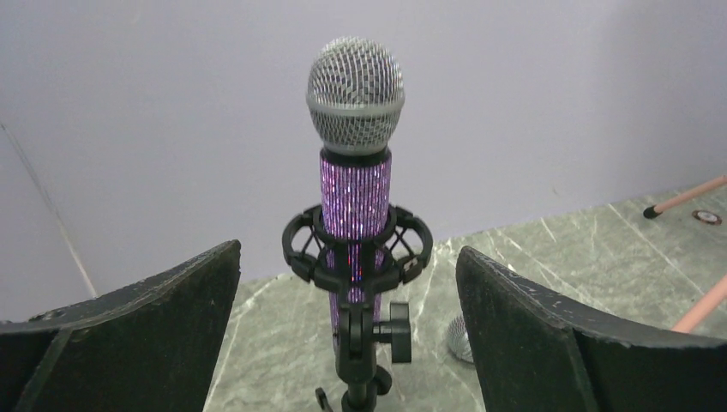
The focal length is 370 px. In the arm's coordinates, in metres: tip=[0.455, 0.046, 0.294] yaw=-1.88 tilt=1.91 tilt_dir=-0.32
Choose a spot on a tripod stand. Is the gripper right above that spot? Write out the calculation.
Tripod stand: pixel (353, 344)
Spot straight below the gripper: (351, 326)
Offset right in the image ≈ 0.001 m
Offset up in the image ≈ -0.006 m
Image right, in the arm's axes = (cos(yaw), sin(yaw)) = (cos(-1.88), sin(-1.88)) = (-0.304, -0.953)
Image up, in the arm's axes = (-sin(yaw), cos(yaw)) = (0.953, -0.304)
Move = offset right · image right + offset up · image up = 0.001 · (-0.304, -0.953) + (-0.006) · (0.953, -0.304) = (-0.006, 0.001) m
New position = tip + move = (0.455, 0.046) + (-0.006, 0.001) = (0.449, 0.047) m
Distance to move = √((-0.006)² + 0.001²) = 0.006 m
Lined up (within 0.02 m)? 0.006 < 0.02, so yes
